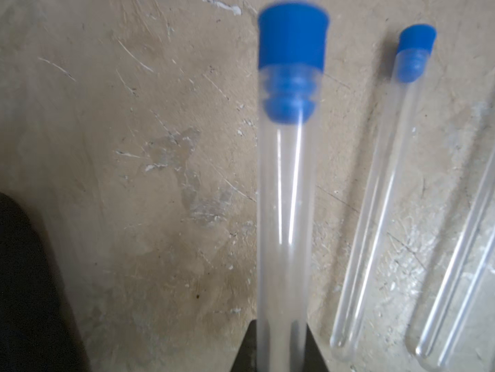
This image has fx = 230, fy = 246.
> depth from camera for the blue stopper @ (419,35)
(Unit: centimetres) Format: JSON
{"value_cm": 11}
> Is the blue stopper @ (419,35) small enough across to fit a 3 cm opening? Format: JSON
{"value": true}
